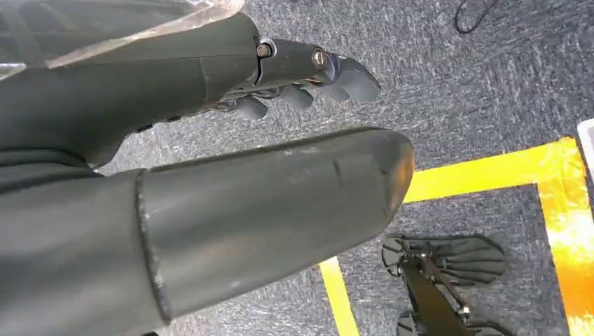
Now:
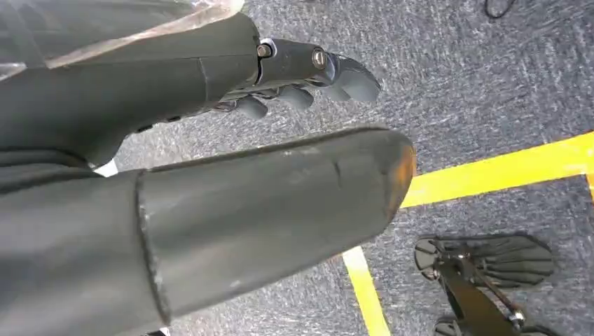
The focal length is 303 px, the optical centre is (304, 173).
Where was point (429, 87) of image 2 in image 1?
[402, 93]
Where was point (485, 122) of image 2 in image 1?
[452, 130]
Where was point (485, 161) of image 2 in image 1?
[450, 166]
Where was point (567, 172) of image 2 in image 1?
[521, 180]
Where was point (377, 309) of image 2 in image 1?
[345, 304]
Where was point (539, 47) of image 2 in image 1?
[502, 63]
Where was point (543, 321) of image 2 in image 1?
[494, 317]
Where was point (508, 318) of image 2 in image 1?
[456, 313]
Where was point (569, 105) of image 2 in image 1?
[526, 119]
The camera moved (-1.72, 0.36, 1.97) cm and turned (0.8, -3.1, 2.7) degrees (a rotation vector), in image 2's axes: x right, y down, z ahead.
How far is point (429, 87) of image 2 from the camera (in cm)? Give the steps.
Match in image 1: (402, 93)
Lens distortion: small
Without the rotation = (402, 93) rotated by (-0.8, 3.1, -2.7) degrees = (416, 91)
Shift in x = 416 − 429 = -13 px
Pixels from centre = 416 − 304 = 112 px
Depth = (focal length × move right − pixels from centre × move ahead) / shift = (303 × (-1.72) − 112 × 1.97) / (-13) = (-521.16 − 220.64) / (-13) = -741.8 / (-13) = 57.1 cm
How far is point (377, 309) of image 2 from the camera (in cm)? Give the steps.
Match in image 1: (345, 304)
Lens distortion: small
Without the rotation = (345, 304) rotated by (-0.8, 3.1, -2.7) degrees = (368, 308)
Shift in x = 368 − 377 = -9 px, too small to triangulate
Estimated depth ≈ 76.6 cm
